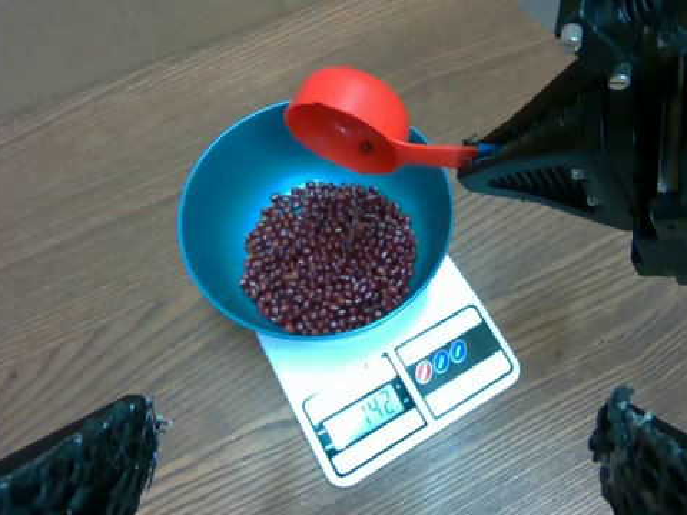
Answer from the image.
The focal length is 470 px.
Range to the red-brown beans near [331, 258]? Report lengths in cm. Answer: 31.8 cm
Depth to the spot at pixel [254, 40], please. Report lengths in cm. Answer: 49.4 cm
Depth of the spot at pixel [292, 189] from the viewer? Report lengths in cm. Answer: 36.0 cm
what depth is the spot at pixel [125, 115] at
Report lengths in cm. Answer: 46.5 cm
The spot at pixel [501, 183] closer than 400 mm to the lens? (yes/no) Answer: yes
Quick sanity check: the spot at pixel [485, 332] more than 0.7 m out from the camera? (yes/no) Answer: no
